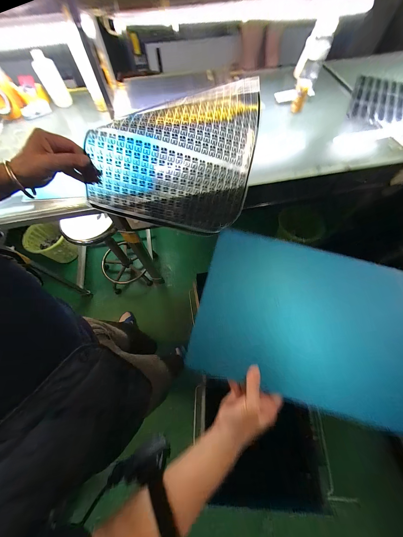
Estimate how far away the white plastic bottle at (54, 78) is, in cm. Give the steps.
Edges: (34, 48), (67, 107)
Actual size: about 30.5 cm
Size in pixels = sqrt((67 - 34)^2 + (107 - 48)^2) = 68 px
Focal length: about 190 px
Distance = focal length * actual size / size in pixels = 190 * 30.5 / 68 = 85.2 cm
